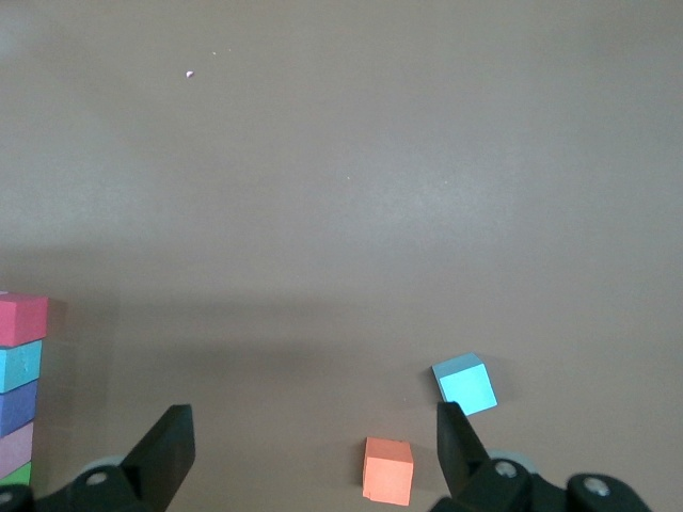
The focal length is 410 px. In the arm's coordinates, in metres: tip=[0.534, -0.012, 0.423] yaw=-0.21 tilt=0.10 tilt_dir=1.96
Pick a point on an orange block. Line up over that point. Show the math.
Orange block: at (387, 466)
Going straight down, the gripper lands at: (350, 289)
Offset right in the picture ≈ 0.050 m
Offset up in the picture ≈ -0.233 m
Picture right, in the arm's axes = (cos(yaw), sin(yaw)) = (cos(-0.21), sin(-0.21)) = (0.978, -0.208)
Picture up, in the arm's axes = (-sin(yaw), cos(yaw)) = (0.208, 0.978)
Move = offset right × picture right + offset up × picture up = 0.050 × (0.978, -0.208) + (-0.233) × (0.208, 0.978) = (0.000, -0.238) m
Target = tip + move = (0.534, -0.012) + (0.000, -0.238) = (0.534, -0.250) m
Length of the move = √(0.000² + (-0.238)²) = 0.238 m
Lined up before the move (within 0.02 m)? 0.238 ≥ 0.02, so no
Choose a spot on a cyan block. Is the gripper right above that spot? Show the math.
Cyan block: at (461, 376)
Going straight down, the gripper lands at: (350, 289)
Offset right in the picture ≈ 0.145 m
Offset up in the picture ≈ -0.108 m
Picture right, in the arm's axes = (cos(yaw), sin(yaw)) = (cos(-0.21), sin(-0.21)) = (0.978, -0.208)
Picture up, in the arm's axes = (-sin(yaw), cos(yaw)) = (0.208, 0.978)
Move = offset right × picture right + offset up × picture up = 0.145 × (0.978, -0.208) + (-0.108) × (0.208, 0.978) = (0.119, -0.136) m
Target = tip + move = (0.534, -0.012) + (0.119, -0.136) = (0.653, -0.148) m
Length of the move = √(0.119² + (-0.136)²) = 0.181 m
Lined up (within 0.02 m)? 0.181 ≥ 0.02, so no
